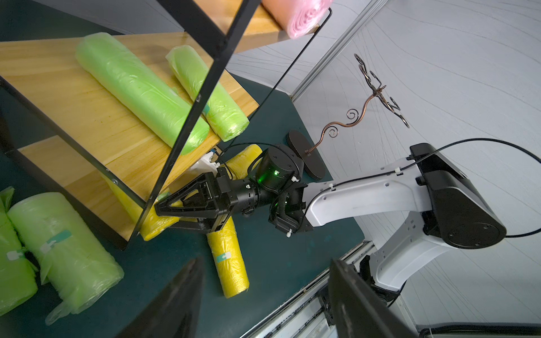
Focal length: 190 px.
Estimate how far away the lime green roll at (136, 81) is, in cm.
20.3
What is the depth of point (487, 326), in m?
0.515
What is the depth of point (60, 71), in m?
0.194
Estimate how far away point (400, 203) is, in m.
0.281
